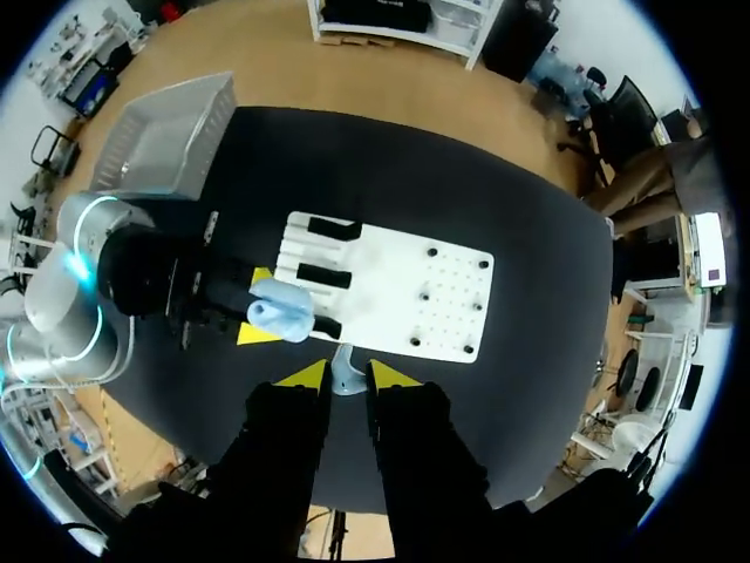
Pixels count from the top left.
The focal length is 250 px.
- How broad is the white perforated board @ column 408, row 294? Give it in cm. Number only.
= 15.5
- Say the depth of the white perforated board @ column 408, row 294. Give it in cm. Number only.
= 31.8
